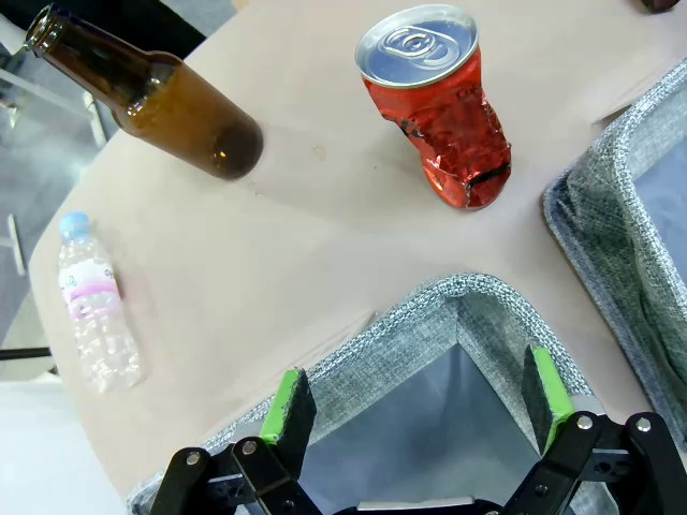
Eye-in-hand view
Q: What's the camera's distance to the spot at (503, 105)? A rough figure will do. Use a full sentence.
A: Looking through the camera, the spot at (503, 105) is about 24 centimeters away.
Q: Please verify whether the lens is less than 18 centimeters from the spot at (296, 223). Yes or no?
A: No.
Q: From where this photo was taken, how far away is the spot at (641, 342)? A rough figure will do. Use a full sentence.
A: The spot at (641, 342) appears at a camera distance of 19 centimeters.
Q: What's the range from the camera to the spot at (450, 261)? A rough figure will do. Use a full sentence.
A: Measured from the camera, the spot at (450, 261) is 24 centimeters away.
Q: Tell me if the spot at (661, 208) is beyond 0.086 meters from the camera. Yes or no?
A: Yes.
